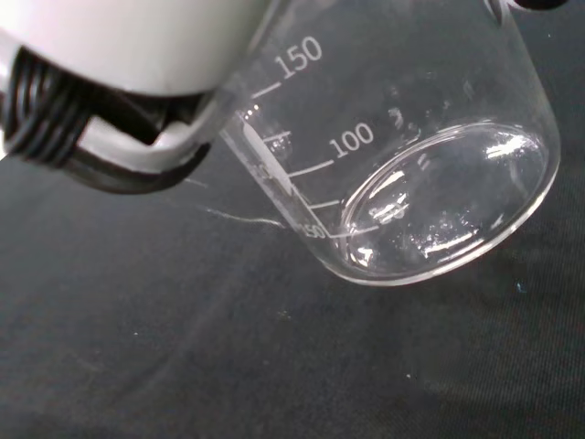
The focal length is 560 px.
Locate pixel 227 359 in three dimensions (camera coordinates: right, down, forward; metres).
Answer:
(-0.021, 0.043, 0.172)

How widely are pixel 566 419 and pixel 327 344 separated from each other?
0.064m

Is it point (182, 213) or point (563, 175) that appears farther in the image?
point (182, 213)

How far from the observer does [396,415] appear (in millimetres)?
129

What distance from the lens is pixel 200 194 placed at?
0.921 ft

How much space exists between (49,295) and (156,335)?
9.8cm

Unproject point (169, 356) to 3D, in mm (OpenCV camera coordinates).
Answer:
(-42, 45, 187)

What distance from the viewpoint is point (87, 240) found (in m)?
0.306

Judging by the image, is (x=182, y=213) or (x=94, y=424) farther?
(x=182, y=213)

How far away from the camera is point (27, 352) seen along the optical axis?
0.237m

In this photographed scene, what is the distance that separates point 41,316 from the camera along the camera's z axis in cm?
25.8

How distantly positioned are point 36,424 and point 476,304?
0.152 meters

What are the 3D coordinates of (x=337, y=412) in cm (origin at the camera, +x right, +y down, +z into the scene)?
(1.0, 4.7, 13.7)

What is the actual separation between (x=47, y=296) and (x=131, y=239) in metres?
0.047

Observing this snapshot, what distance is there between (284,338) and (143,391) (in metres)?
0.051

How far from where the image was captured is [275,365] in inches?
6.31

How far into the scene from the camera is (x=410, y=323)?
0.148 m

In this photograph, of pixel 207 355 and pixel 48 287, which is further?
pixel 48 287

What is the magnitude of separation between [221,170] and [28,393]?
13.6 centimetres

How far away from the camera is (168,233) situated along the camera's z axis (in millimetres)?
263

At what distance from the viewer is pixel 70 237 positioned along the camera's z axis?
1.049 feet
